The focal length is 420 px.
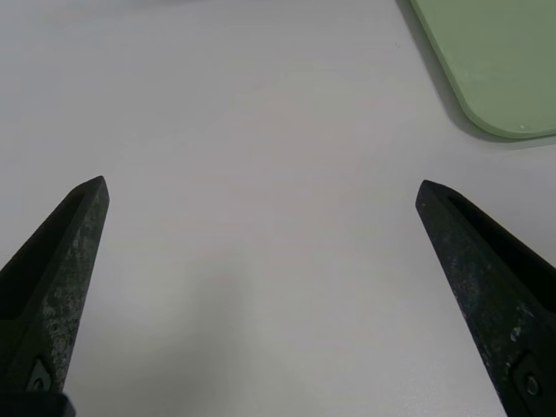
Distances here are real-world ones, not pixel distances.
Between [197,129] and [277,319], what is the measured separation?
0.523 feet

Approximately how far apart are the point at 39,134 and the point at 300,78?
223 millimetres

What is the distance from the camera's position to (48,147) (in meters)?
0.321

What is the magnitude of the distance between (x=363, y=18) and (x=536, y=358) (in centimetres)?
35.3

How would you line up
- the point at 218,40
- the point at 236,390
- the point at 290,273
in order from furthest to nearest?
the point at 218,40 → the point at 290,273 → the point at 236,390

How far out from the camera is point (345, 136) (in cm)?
31.8

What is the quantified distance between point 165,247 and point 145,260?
0.63 inches

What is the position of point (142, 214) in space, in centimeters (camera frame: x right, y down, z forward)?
(-9.8, 0.4, 29.2)

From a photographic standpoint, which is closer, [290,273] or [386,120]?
[290,273]

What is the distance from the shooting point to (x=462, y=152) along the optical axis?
1.017 ft

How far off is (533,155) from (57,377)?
32.3 centimetres

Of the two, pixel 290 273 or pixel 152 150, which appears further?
pixel 152 150

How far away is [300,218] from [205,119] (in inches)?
4.49

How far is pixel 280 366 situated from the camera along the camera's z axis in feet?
0.808

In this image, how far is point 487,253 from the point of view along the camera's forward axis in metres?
0.096

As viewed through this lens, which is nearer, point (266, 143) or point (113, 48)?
point (266, 143)

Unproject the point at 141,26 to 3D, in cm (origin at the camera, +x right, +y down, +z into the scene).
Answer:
(-12.9, -17.3, 38.1)

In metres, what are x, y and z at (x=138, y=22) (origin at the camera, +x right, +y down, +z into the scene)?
(-0.133, -0.178, 0.383)

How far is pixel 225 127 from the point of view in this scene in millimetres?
325

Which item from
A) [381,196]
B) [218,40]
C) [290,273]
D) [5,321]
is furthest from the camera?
[218,40]

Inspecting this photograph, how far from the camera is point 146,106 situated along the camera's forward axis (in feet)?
1.106

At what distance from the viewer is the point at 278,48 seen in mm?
361

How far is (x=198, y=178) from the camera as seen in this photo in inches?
11.98
